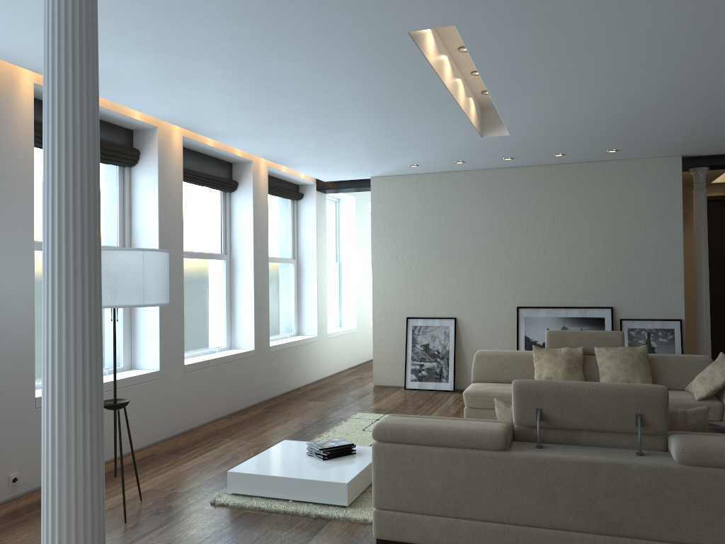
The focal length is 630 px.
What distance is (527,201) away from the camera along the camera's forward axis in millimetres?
8302

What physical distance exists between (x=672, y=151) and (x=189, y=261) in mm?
5806

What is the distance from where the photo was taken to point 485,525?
3341 mm

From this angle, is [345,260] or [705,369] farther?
[345,260]

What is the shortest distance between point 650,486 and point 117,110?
495cm

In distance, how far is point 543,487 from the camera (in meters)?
3.24

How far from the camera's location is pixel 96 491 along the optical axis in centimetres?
191

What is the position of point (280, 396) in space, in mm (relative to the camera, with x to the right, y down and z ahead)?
(-1077, 1637, 8271)

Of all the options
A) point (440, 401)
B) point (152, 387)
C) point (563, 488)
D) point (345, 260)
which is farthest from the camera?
point (345, 260)

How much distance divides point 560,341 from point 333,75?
12.6 ft

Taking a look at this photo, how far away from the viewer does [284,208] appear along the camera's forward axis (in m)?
9.42

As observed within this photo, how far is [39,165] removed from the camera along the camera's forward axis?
5145 millimetres

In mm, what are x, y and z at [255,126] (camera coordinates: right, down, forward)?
(-1027, -1394, 6014)

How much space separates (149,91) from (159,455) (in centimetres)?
308

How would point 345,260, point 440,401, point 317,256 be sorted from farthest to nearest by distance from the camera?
1. point 345,260
2. point 317,256
3. point 440,401

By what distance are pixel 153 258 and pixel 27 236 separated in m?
1.27

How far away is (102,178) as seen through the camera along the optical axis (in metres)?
5.82

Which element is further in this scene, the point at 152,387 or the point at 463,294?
the point at 463,294

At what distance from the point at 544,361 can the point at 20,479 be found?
4.82 m

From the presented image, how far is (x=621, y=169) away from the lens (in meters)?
7.93

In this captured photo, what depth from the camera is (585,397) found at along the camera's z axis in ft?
10.9

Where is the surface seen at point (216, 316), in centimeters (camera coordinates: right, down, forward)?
(-175, 53, 753)

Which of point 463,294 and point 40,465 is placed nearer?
point 40,465
